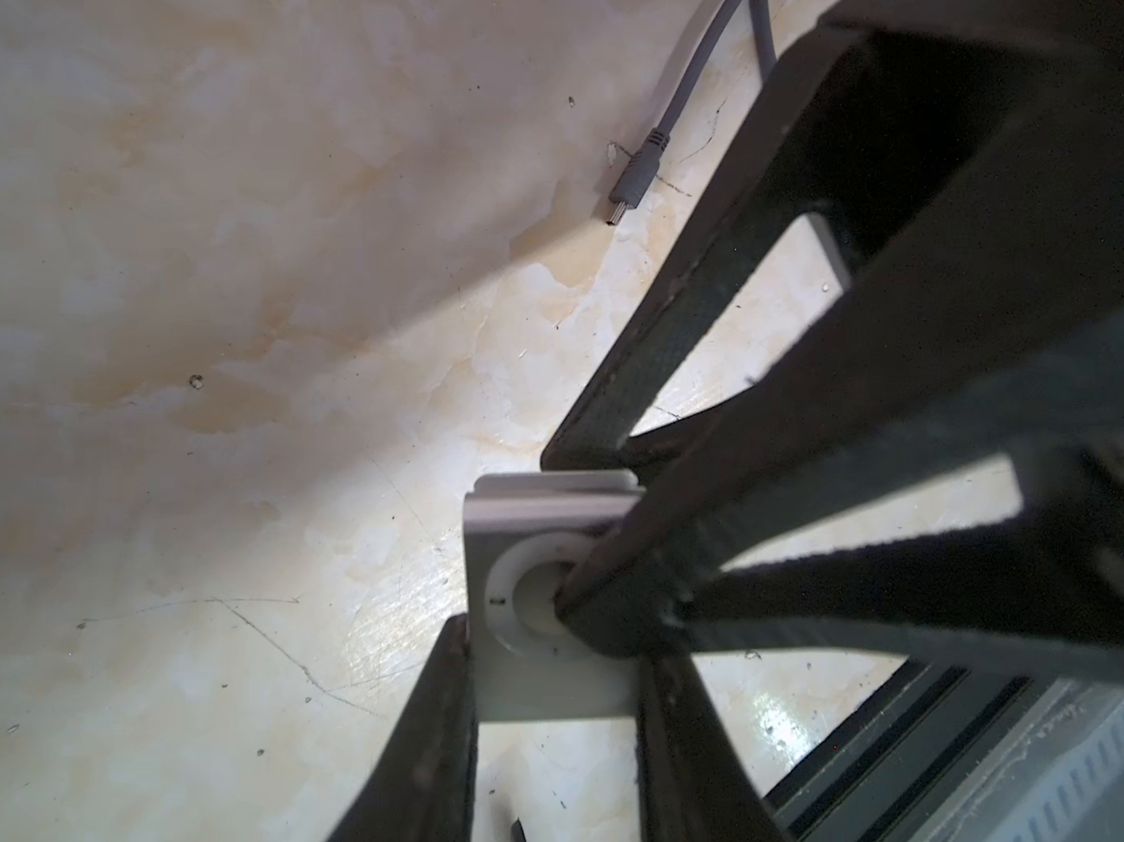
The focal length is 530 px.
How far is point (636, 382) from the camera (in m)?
0.089
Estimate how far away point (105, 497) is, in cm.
14.1
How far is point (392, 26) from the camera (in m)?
0.159
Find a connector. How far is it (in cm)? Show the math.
Location: (632, 184)
Edge pixels: (610, 222), (663, 132)
Apparent size = sqrt((663 - 610)^2 + (222 - 132)^2) = 104 px
Actual size: about 3.3 cm
Distance = focal length * actual size / apparent size = 530 * 3.3 / 104 = 16.8 cm
